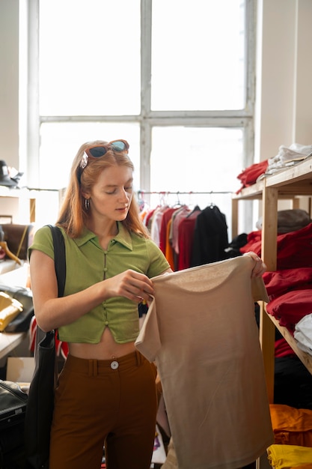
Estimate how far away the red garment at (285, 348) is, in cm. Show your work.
Edges: (274, 352), (294, 352)
Actual size: about 11.1 cm
Apparent size = 294 - 274 = 20 px
Focal length: about 390 px
Depth = focal length * actual size / apparent size = 390 * 11.1 / 20 = 216.4 cm
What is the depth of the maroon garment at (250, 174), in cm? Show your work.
Edges: (267, 159), (236, 193)
Actual size: about 29.4 cm
Apparent size = sqrt((267 - 236)^2 + (193 - 159)^2) = 46 px
Depth = focal length * actual size / apparent size = 390 * 29.4 / 46 = 249.3 cm
